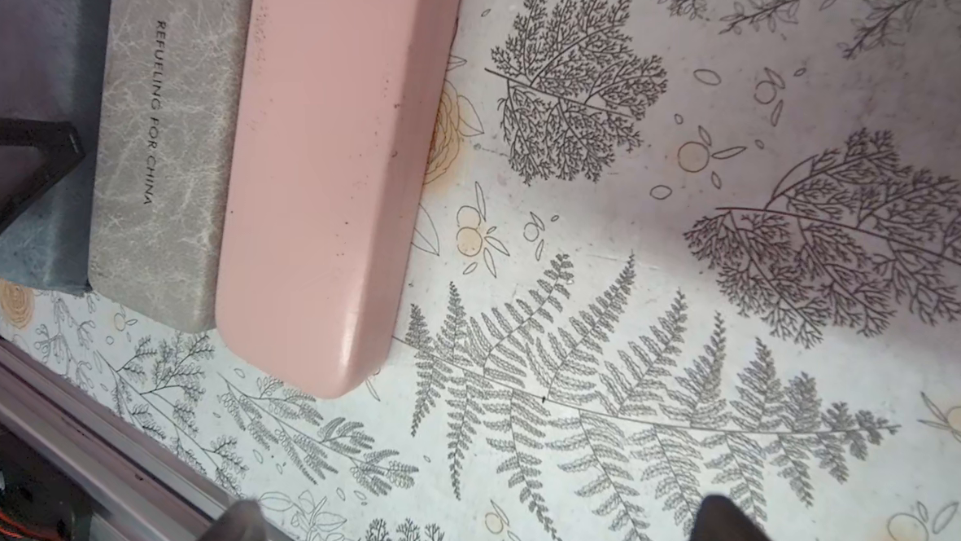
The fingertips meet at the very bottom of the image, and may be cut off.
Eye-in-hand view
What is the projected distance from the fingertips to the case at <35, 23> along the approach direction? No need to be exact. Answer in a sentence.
Counting only the direction the gripper points, the case at <35, 23> is ahead of the jaw tips by 0.19 m.
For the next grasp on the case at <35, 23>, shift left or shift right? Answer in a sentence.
To center on the case at <35, 23>, the arm must translate left.
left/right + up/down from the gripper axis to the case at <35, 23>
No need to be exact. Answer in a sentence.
The in-plane displacement from the gripper axis to the case at <35, 23> amounts to 0.19 m to the left and 0.06 m up.
